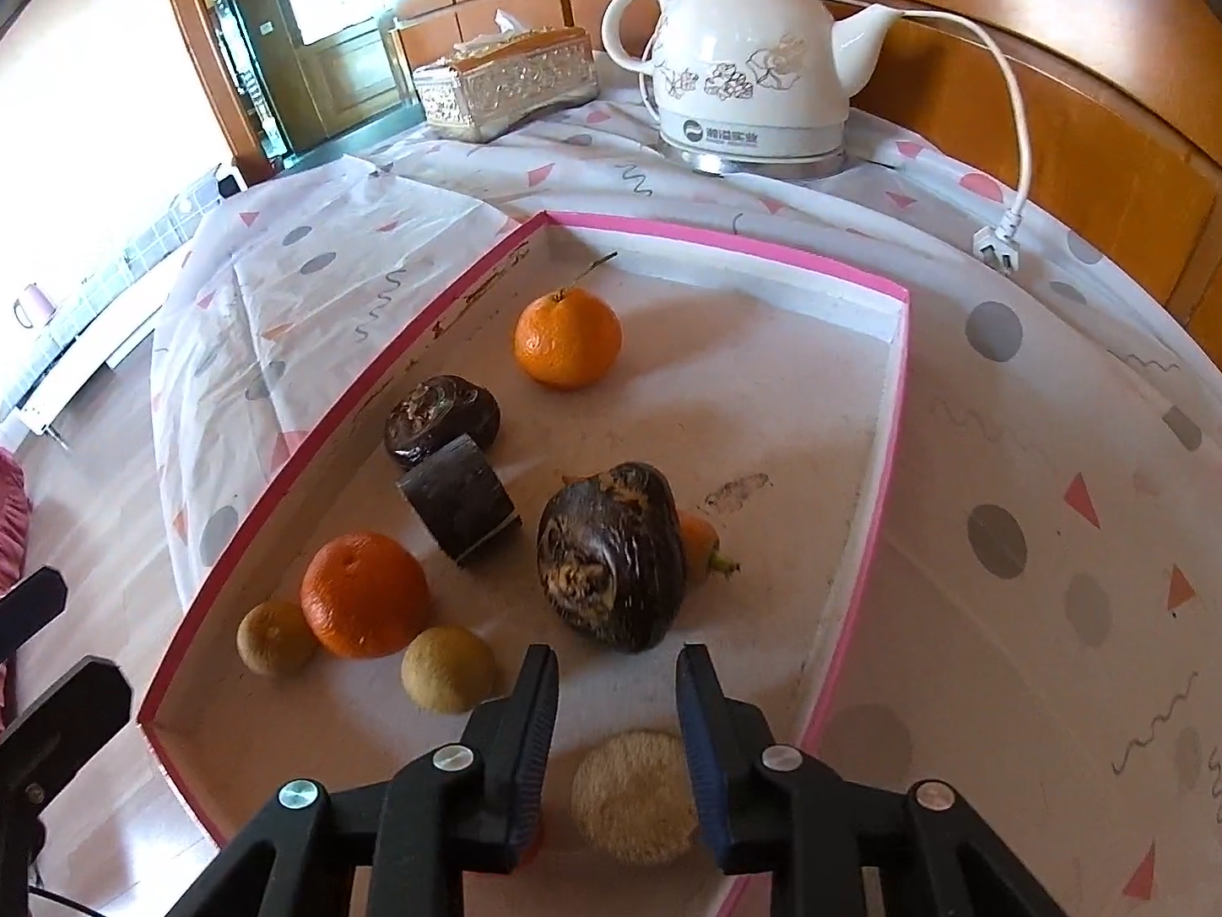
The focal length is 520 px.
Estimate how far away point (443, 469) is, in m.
0.144
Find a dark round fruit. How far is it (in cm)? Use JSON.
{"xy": [442, 420], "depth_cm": 16.8}
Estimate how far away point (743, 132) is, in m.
0.274
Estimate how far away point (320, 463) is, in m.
0.176
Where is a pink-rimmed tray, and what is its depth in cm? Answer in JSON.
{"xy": [895, 405], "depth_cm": 14.8}
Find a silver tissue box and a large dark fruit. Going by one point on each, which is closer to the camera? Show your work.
Silver tissue box: at (505, 89), depth ≈ 37.9 cm
Large dark fruit: at (613, 555), depth ≈ 12.3 cm
Depths: 12.3 < 37.9
Closer to the camera: large dark fruit
